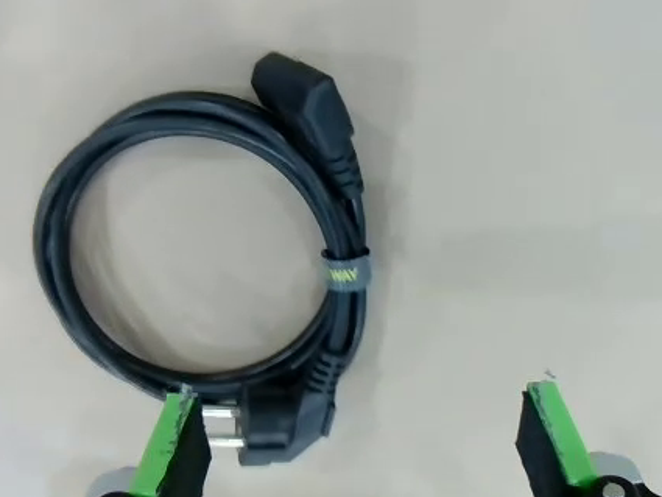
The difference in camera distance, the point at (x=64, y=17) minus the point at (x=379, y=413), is -0.04 m.
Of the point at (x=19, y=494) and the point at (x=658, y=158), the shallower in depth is the point at (x=658, y=158).
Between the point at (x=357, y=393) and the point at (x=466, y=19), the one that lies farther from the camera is the point at (x=357, y=393).
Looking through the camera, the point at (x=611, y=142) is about 0.21 m away.
